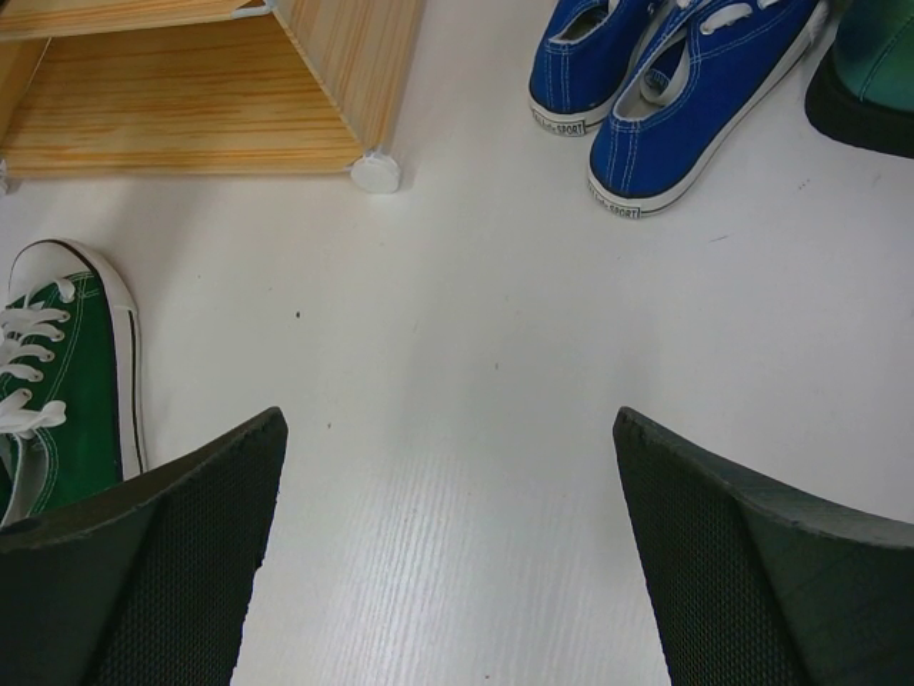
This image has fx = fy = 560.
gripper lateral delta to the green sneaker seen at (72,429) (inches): 10 to the left
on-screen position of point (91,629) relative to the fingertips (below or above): below
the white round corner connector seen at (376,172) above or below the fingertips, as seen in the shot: above
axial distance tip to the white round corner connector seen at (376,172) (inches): 11
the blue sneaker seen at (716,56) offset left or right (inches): 6 to the right
